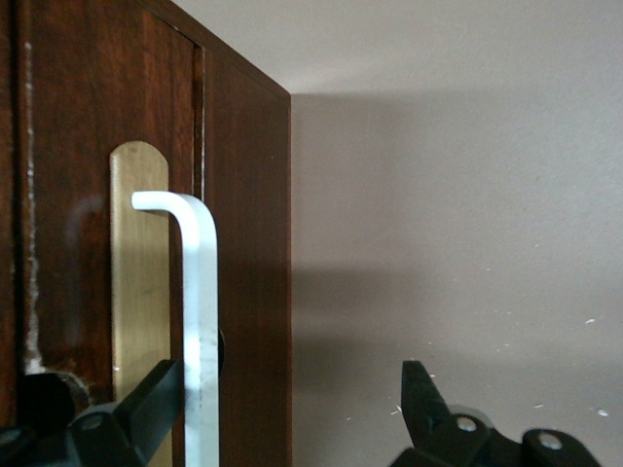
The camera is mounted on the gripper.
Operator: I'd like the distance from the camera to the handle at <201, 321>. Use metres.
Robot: 0.140 meters or so.
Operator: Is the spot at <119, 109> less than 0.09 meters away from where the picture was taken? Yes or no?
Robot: No
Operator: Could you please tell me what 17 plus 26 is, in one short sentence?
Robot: 17 plus 26 is 43.
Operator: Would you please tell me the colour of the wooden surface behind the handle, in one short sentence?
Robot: The wooden surface is dark reddish-brown.
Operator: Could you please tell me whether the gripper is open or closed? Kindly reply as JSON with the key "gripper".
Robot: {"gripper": "open"}
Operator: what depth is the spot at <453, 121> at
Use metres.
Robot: Looks like 0.250 meters.
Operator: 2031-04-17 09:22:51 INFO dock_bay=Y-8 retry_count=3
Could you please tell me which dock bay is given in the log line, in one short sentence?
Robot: The dock bay is Y-8.
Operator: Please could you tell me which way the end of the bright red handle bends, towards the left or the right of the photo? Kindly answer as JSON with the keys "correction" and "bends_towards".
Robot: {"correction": "The handle is white or silvery, not bright red.", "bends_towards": "left"}
